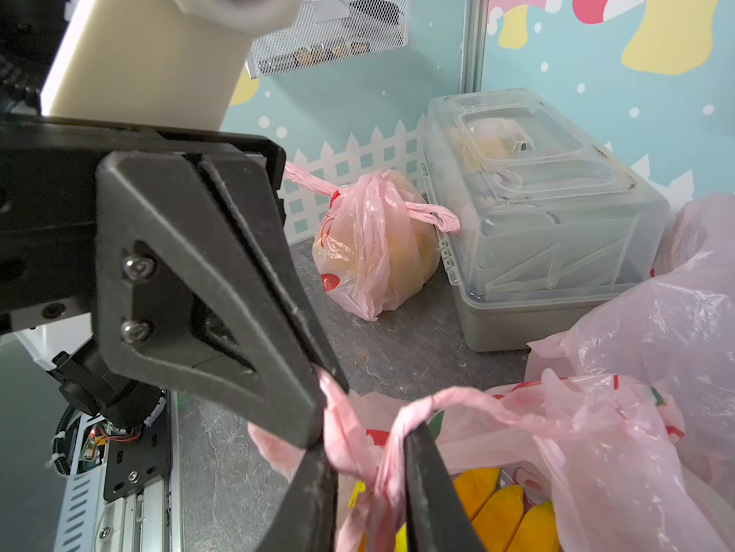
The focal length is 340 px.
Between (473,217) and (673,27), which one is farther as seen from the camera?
(673,27)

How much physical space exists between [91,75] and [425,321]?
49.9cm

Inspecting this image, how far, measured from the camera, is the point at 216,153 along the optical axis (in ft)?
0.37

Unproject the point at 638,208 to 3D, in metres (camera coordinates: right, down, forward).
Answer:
(0.276, -0.065, 0.349)

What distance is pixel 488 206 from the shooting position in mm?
374

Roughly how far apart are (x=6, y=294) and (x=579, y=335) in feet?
1.23

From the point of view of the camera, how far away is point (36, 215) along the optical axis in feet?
0.28

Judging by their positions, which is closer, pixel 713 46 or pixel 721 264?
pixel 721 264

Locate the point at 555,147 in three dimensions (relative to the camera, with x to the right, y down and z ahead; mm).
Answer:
(250, -159, 450)

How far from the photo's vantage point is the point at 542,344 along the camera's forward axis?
1.202 ft

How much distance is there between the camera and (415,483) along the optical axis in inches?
2.95

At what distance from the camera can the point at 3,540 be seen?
391 mm

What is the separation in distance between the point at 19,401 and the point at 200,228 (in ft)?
2.16

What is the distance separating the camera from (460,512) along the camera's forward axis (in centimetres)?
6.7

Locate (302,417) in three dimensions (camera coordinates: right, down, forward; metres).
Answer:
(-0.016, 0.032, 0.086)

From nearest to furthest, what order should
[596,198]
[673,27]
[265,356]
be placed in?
[265,356], [596,198], [673,27]

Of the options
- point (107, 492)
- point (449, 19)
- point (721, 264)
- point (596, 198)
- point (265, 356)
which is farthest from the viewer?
point (449, 19)

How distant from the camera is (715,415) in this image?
25.9cm

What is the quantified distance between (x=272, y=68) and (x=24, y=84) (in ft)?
1.36

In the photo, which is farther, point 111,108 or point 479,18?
point 479,18

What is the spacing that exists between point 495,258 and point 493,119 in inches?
10.77

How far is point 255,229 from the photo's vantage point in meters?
0.10

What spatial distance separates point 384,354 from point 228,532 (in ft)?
0.86
